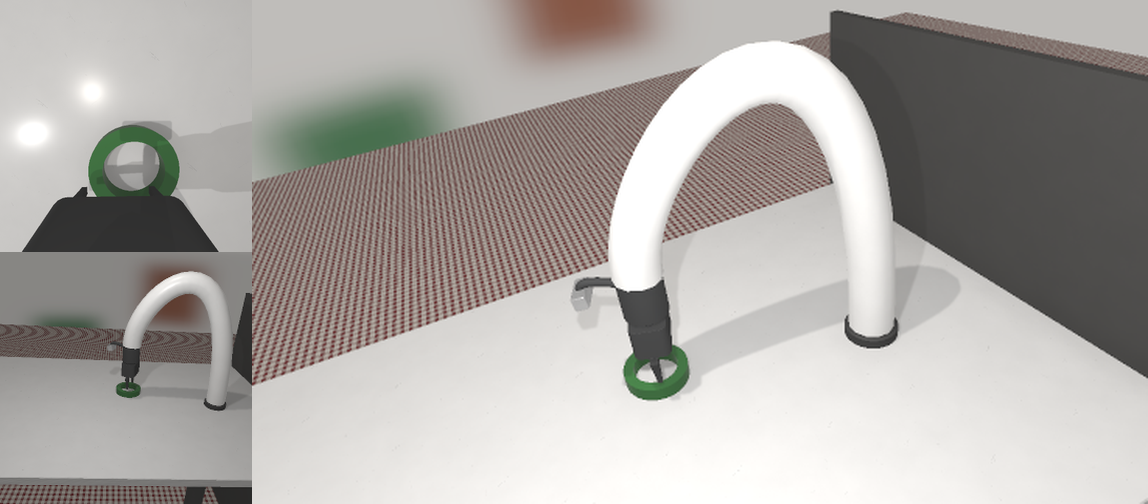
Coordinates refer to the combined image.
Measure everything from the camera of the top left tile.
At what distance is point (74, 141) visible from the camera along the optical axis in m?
0.19

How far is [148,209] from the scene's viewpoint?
0.277 ft

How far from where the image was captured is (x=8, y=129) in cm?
18.5

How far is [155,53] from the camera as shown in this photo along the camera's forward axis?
0.19 m

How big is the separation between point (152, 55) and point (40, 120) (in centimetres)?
16.5

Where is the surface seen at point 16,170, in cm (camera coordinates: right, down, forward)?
(-15.2, 6.2, 19.1)

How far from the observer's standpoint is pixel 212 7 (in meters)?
0.19

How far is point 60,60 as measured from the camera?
181mm

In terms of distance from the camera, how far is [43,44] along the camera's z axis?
0.584ft

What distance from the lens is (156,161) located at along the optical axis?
0.20 metres

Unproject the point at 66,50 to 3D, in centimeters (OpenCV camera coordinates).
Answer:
(-7.5, -9.2, 18.1)

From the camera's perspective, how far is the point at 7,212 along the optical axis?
197 mm

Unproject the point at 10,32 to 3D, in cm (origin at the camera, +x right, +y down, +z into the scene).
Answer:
(-14.0, -11.3, 17.4)
